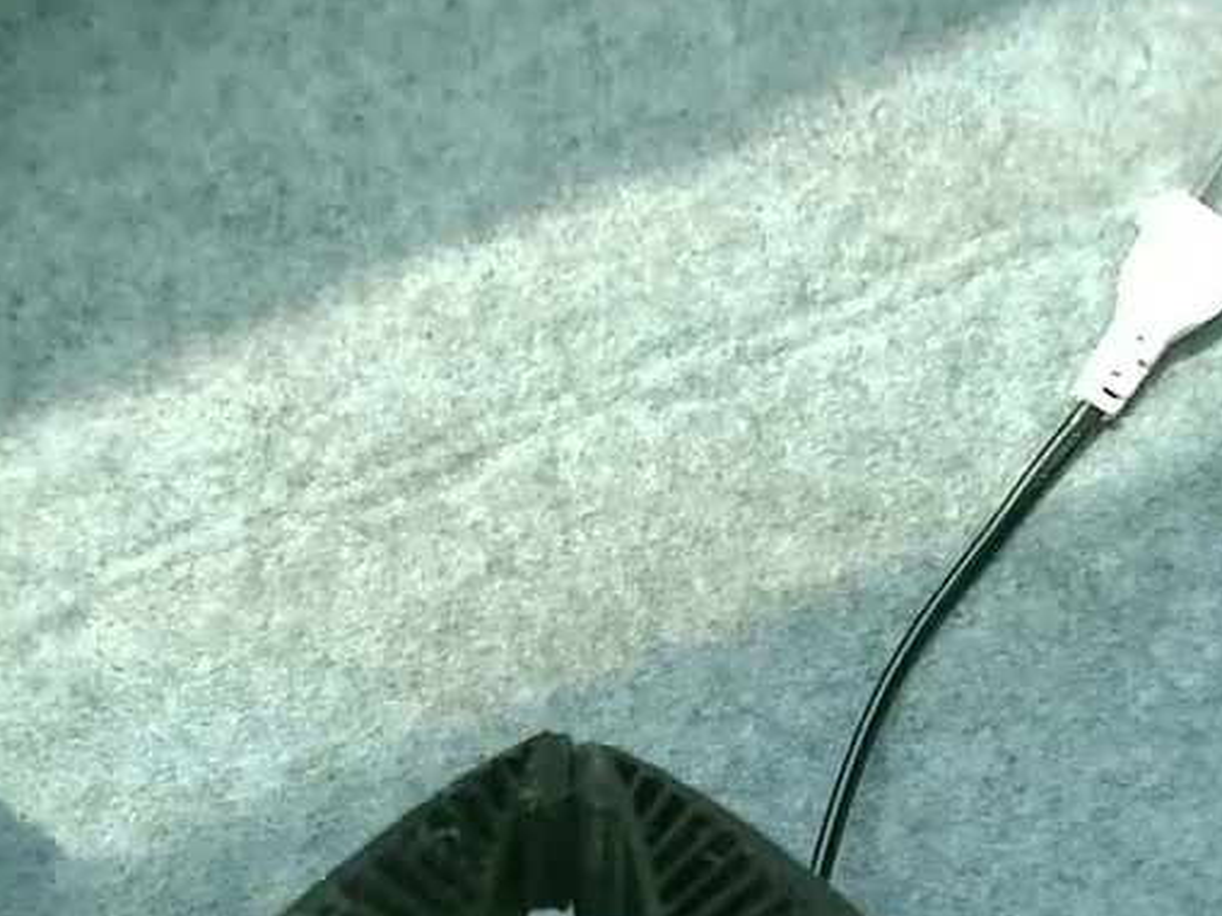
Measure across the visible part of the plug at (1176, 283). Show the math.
Physical span ≈ 2.0 cm
Opposite edges: (1138, 242), (1210, 320)
Apparent span = √((1210 − 1138)² + (320 − 242)²) = 106 px
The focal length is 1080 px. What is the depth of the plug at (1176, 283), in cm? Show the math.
Distance = focal length × physical span / apparent span = 1080 × 2.0 / 106 = 20.4 cm
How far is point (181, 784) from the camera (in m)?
0.20
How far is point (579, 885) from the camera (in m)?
0.12
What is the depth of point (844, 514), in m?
0.20
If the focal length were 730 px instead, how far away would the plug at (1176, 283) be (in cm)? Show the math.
Distance = focal length × physical span / apparent span = 730 × 2.0 / 106 = 13.8 cm
